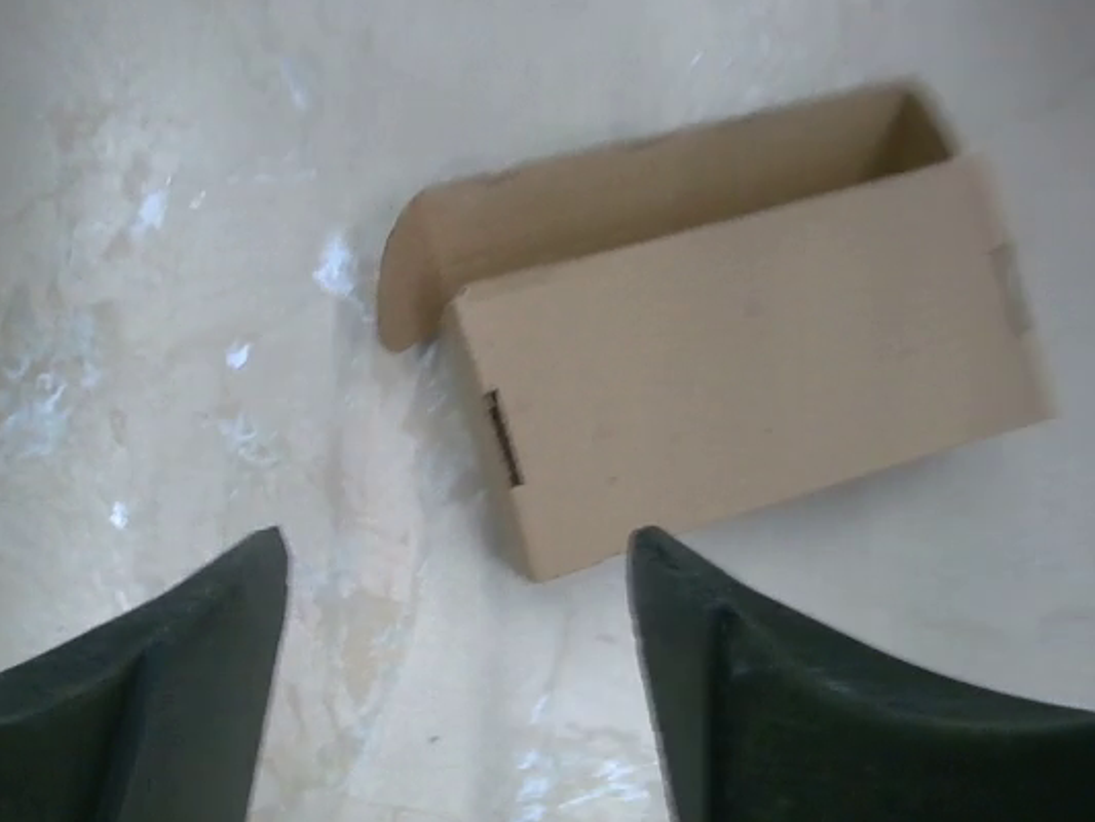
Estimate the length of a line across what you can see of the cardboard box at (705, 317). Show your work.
True size ≈ 12.8 cm
Opposite edges: (648, 140), (765, 504)
Size in the image = √((765 - 648)² + (504 - 140)²) = 382 px
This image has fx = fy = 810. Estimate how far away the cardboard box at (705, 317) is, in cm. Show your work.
Depth = focal length × true size / size in the image = 810 × 12.8 / 382 = 27.1 cm
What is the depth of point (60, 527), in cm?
28.3
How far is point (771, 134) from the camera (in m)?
0.279
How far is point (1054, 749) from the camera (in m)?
0.044
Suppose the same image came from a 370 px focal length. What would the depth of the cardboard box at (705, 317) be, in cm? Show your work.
Depth = focal length × true size / size in the image = 370 × 12.8 / 382 = 12.4 cm
